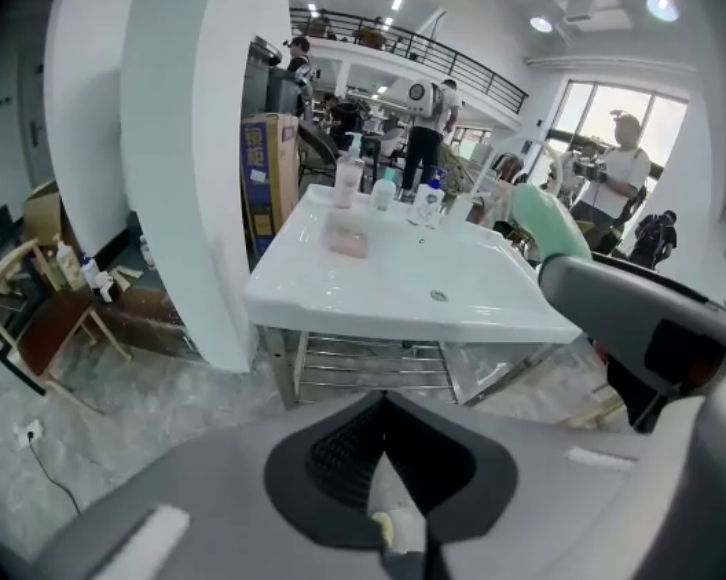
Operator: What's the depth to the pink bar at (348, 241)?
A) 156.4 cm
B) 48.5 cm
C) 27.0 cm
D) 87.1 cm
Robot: B)
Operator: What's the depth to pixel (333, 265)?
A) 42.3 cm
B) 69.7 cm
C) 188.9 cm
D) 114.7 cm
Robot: A)
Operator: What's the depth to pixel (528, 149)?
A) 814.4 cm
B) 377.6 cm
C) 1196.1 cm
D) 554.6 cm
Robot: B)
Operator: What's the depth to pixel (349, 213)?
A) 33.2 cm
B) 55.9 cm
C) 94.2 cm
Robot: B)
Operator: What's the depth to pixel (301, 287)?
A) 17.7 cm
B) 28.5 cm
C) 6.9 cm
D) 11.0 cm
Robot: B)
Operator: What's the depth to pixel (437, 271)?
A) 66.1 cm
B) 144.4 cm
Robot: A)
